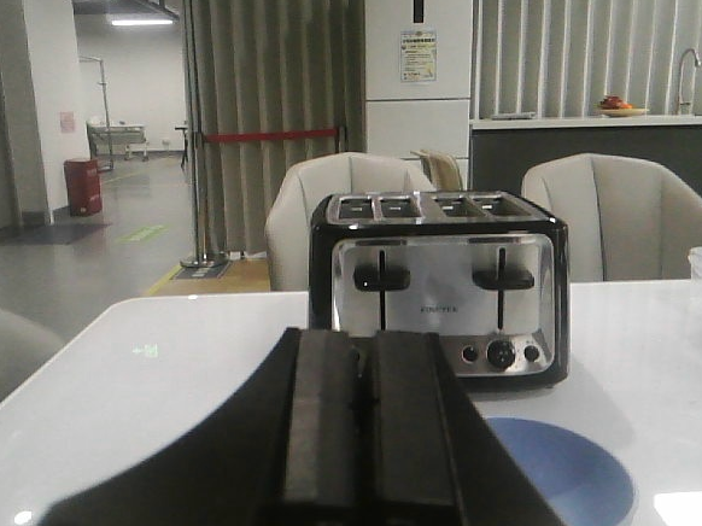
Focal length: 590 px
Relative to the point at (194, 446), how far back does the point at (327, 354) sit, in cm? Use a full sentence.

The depth of the point at (327, 354) exceeds that of the point at (194, 446) by 3.1 cm.

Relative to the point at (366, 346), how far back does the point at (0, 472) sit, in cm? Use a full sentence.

The depth of the point at (0, 472) exceeds that of the point at (366, 346) by 38.2 cm.

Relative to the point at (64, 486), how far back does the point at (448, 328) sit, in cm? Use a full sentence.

The depth of the point at (448, 328) exceeds that of the point at (64, 486) by 11.1 cm.

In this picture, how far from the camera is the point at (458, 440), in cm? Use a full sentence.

The distance between the lens and the point at (458, 440) is 8.5 cm.

